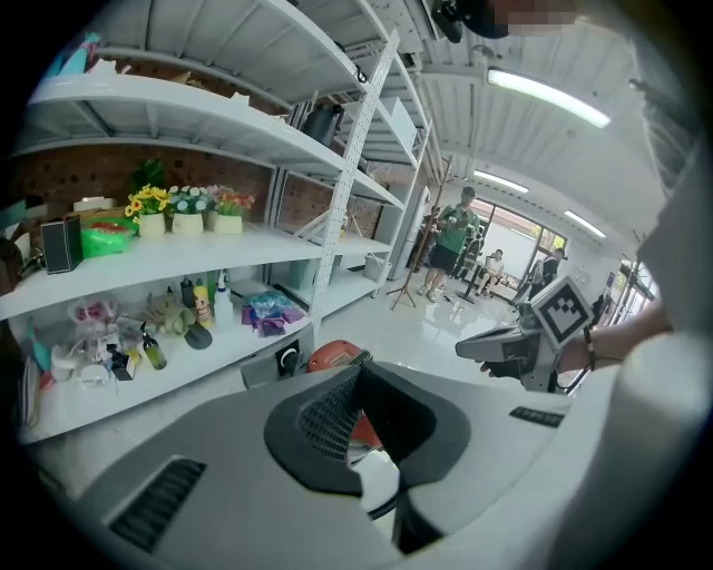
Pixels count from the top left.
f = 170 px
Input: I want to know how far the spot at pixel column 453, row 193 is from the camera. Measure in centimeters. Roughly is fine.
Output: 414
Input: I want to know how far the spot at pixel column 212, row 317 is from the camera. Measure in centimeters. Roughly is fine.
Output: 65
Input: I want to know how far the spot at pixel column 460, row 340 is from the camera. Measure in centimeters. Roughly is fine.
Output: 154
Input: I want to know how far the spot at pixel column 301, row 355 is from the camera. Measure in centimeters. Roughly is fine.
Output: 44
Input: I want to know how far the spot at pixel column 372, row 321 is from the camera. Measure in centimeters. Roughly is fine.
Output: 146
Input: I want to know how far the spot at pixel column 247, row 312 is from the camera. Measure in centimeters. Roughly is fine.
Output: 76
